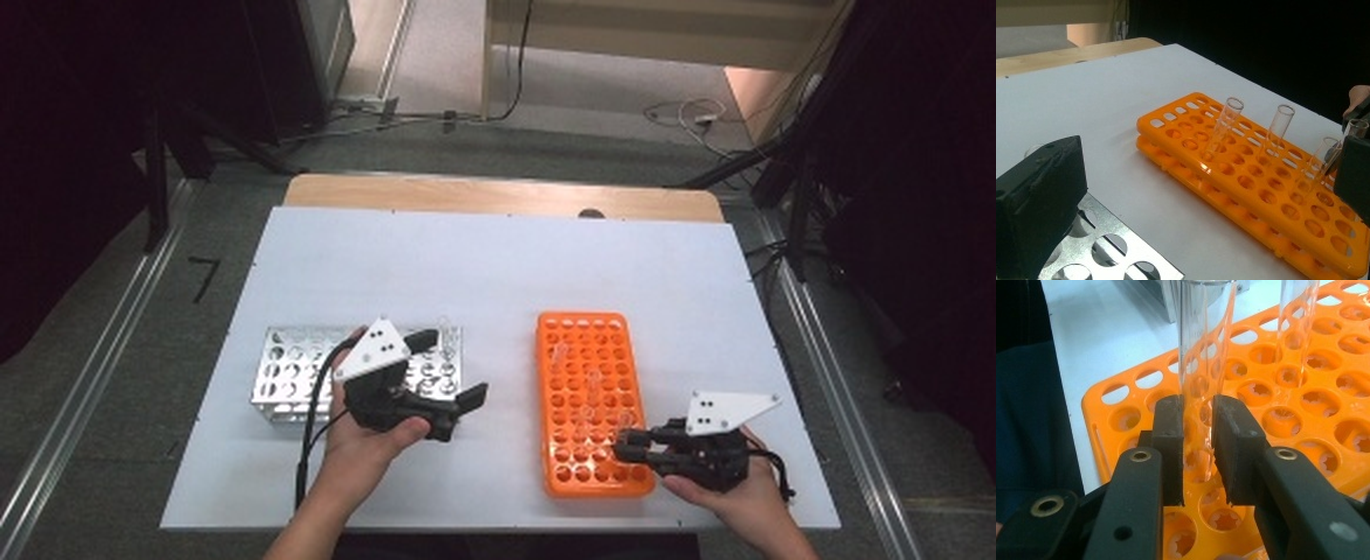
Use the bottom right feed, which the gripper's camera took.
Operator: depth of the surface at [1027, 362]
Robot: It's about 0.342 m away.
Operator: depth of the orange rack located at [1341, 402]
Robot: It's about 0.123 m away.
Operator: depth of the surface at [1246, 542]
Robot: It's about 0.092 m away.
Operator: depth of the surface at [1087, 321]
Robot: It's about 0.305 m away.
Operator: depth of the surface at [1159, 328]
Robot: It's about 0.271 m away.
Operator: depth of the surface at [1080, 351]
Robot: It's about 0.269 m away.
